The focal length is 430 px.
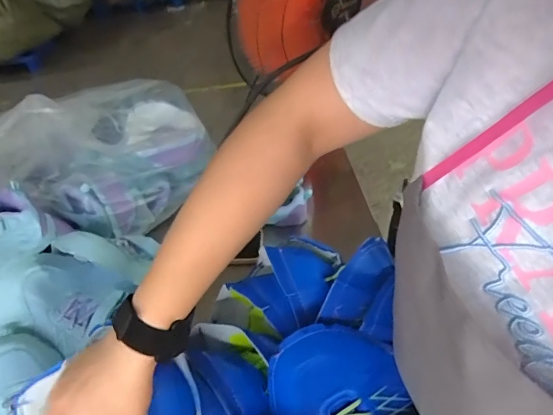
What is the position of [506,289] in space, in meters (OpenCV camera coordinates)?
(0.114, 0.041, 0.218)

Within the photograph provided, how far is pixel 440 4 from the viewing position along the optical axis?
249 mm

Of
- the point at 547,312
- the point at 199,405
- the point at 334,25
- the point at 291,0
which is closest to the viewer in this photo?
the point at 547,312

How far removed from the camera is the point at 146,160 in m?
0.765

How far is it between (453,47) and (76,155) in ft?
2.280

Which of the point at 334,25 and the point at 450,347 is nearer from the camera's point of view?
the point at 450,347

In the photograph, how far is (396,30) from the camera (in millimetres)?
267

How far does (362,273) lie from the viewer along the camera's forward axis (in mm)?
492

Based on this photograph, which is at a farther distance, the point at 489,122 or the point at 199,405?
the point at 199,405

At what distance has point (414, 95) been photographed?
0.902 ft

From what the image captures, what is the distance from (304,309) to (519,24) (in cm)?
36.7

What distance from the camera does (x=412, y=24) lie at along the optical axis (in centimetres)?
26.0

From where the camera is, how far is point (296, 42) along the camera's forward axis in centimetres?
92.4

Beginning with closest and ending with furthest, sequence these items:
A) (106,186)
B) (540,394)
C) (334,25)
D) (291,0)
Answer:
1. (540,394)
2. (106,186)
3. (291,0)
4. (334,25)

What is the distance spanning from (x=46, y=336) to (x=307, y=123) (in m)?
0.448

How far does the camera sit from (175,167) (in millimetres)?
784

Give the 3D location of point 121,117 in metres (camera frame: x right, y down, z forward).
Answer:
(-0.302, -0.176, 0.814)

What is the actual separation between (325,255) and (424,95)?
1.023ft

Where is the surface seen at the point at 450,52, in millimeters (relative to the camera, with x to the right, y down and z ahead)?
(101, -90, 251)

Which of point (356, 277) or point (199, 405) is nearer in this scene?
point (199, 405)

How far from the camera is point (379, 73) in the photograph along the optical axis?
0.909 ft

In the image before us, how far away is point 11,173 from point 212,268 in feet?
1.901

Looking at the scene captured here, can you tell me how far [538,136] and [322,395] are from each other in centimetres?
32.2
